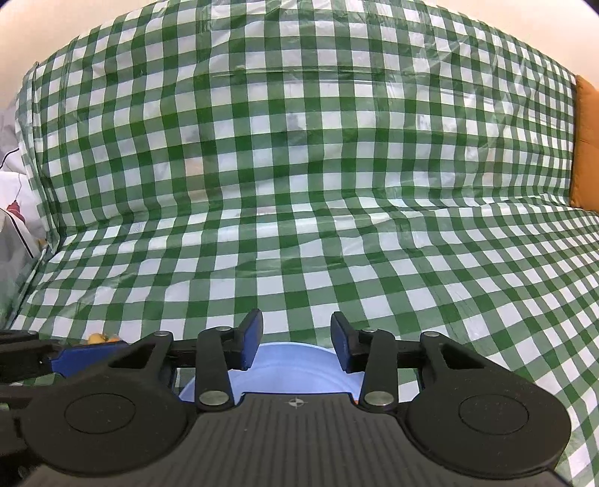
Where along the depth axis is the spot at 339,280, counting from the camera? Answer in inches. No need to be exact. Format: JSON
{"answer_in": 14}
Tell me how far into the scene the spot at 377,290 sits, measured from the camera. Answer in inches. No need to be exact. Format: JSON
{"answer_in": 13}
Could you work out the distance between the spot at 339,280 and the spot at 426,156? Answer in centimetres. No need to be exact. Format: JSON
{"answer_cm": 32}
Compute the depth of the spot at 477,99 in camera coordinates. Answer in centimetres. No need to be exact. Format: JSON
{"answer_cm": 43}
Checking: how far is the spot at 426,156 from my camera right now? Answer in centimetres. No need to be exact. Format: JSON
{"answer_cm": 48}
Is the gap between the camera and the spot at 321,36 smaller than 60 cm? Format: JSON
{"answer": true}
